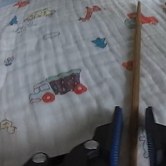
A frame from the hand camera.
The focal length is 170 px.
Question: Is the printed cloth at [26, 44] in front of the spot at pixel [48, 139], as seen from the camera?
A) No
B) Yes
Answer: A

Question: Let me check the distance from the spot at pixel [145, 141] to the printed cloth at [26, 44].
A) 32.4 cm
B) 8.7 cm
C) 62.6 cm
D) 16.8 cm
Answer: D

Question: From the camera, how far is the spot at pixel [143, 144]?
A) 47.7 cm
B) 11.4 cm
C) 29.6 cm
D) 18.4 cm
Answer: B

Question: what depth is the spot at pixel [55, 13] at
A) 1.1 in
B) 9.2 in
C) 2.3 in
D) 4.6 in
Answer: B

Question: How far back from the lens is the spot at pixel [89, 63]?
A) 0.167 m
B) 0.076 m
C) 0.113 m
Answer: A

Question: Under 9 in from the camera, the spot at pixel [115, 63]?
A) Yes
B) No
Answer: A

